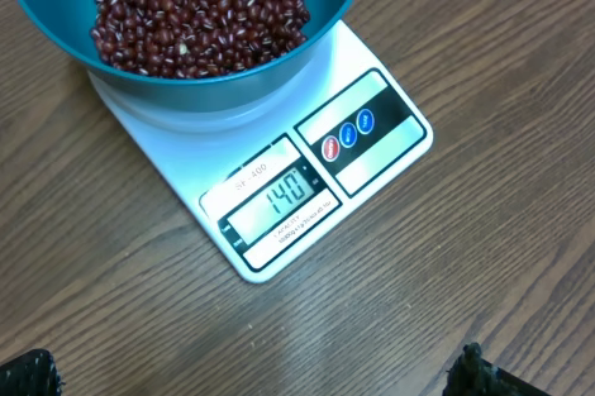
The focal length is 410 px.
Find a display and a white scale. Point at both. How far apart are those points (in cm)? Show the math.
Display: pixel (274, 203), depth ≈ 24.4 cm
White scale: pixel (274, 165), depth ≈ 24.6 cm
Gap in the image plane ≈ 2.3 cm
Depth gap = 24.6 - 24.4 = 0.2 cm
Distance = sqrt(gap in the image plane^2 + depth gap^2) = sqrt(2.3^2 + 0.2^2) = 2.3 cm
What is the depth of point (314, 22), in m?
0.23
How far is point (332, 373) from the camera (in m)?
0.24
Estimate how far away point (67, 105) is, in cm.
27.2
